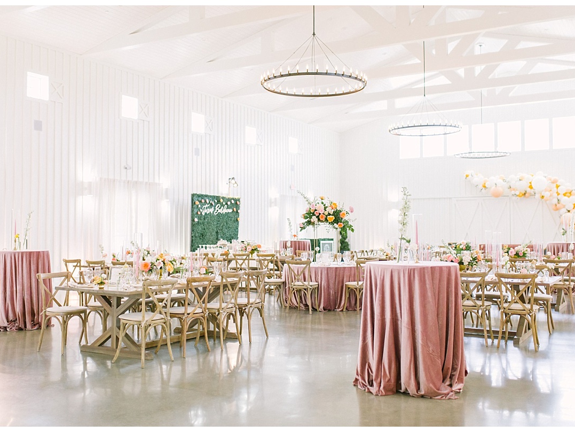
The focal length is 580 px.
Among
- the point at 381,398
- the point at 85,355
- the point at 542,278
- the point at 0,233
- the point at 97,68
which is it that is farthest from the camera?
the point at 97,68

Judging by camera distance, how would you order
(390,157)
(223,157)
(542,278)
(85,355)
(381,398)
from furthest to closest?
1. (390,157)
2. (223,157)
3. (542,278)
4. (85,355)
5. (381,398)

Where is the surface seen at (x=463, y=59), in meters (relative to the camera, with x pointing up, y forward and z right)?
(3.16, 11.72, 3.54)

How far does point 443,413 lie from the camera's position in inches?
167

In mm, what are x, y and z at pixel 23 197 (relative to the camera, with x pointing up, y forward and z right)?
(339, 10354, -4725)

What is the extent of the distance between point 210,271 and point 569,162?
13821 mm

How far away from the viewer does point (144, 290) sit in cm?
577

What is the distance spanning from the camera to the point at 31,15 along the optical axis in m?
9.69

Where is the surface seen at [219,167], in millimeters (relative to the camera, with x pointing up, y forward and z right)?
(1268, 15049, -1775)

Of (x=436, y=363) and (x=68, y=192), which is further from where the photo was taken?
(x=68, y=192)

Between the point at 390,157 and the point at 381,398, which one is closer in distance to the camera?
the point at 381,398

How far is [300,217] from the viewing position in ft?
60.7

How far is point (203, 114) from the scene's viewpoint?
14.6 m

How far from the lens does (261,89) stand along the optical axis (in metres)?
14.6

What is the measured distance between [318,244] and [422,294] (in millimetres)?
13870

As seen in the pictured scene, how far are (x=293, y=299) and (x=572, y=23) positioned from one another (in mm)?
8450

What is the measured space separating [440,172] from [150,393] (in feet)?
52.2

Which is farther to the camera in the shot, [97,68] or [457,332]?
[97,68]

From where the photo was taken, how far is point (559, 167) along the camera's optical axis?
56.8ft

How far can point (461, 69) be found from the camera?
1591 cm

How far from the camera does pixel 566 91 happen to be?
15.2 m

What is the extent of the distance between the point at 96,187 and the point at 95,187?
0.10ft

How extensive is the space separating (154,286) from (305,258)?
492cm
